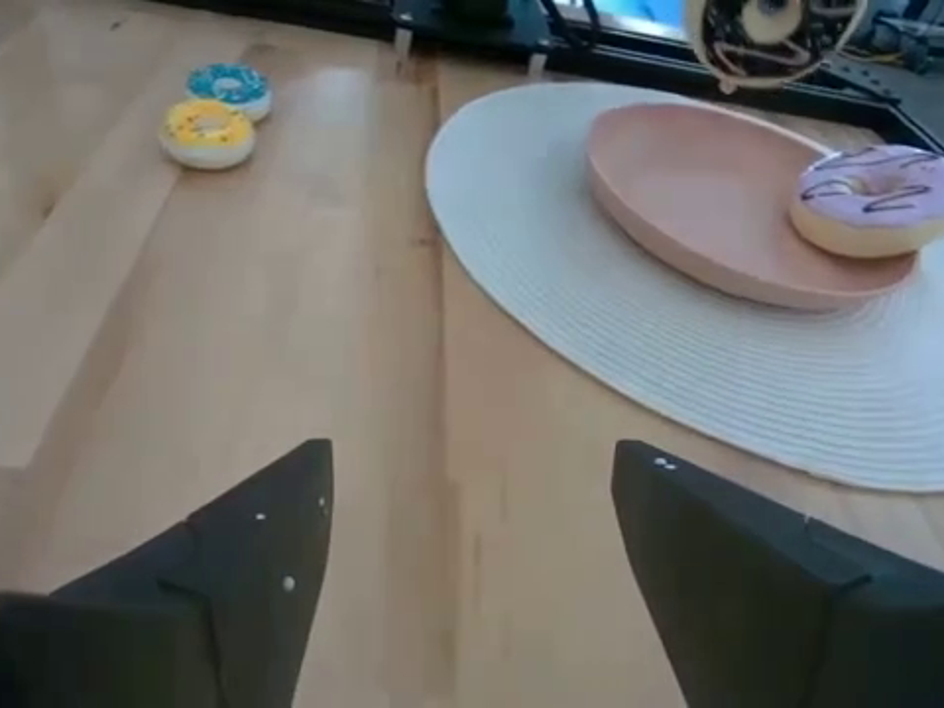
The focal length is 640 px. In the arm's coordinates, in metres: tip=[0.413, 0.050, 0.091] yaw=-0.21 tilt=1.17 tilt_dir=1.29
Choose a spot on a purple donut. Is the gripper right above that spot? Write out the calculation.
Purple donut: pixel (876, 201)
Spot straight below the gripper: (400, 683)
Error right in the picture ≈ 0.250 m
Error up in the picture ≈ 0.246 m
Picture right, in the arm's axes = (cos(yaw), sin(yaw)) = (cos(-0.21), sin(-0.21)) = (0.978, -0.208)
Picture up, in the arm's axes = (-sin(yaw), cos(yaw)) = (0.208, 0.978)
Move = error right × picture right + error up × picture up = 0.250 × (0.978, -0.208) + 0.246 × (0.208, 0.978) = (0.296, 0.189) m
Goal = tip + move = (0.413, 0.050) + (0.296, 0.189) = (0.709, 0.239) m
Length of the move = √(0.296² + 0.189²) = 0.351 m
Lined up (within 0.02 m)? 0.351 ≥ 0.02, so no
